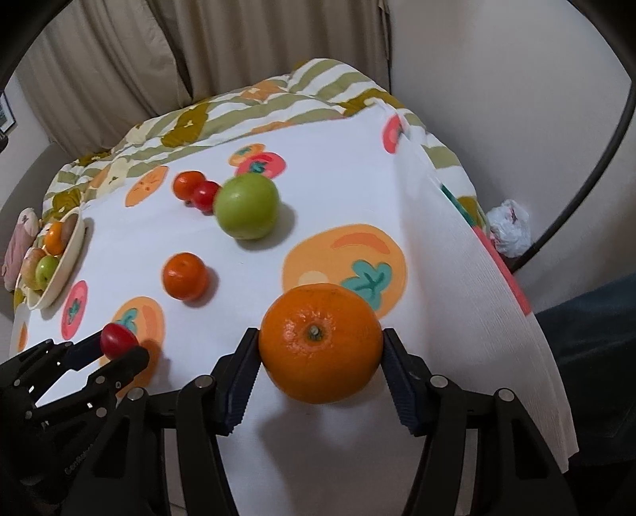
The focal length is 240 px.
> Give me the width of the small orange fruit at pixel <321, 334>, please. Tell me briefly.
Approximately 53 mm.
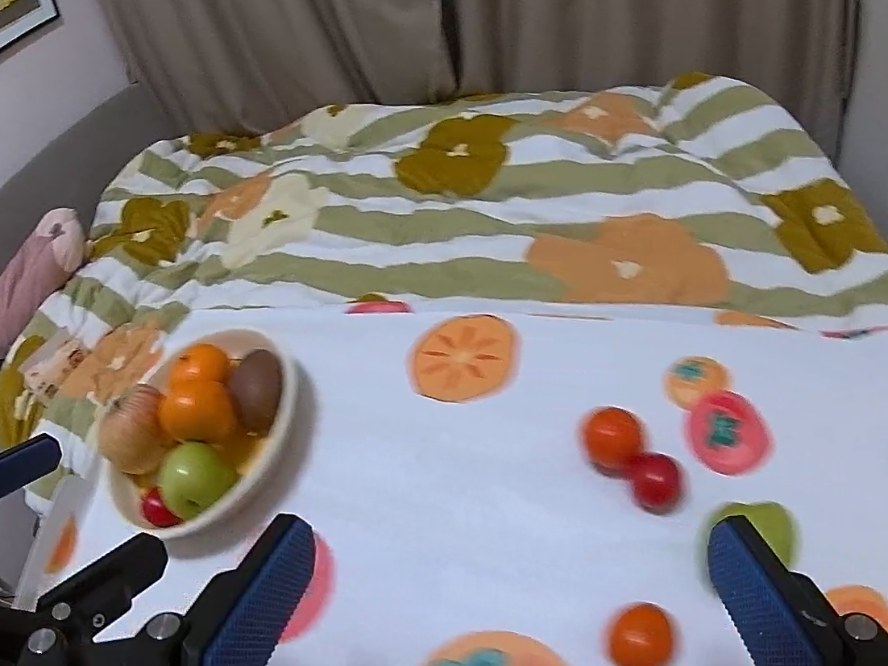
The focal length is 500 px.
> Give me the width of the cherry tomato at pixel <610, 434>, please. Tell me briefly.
Approximately 35 mm.
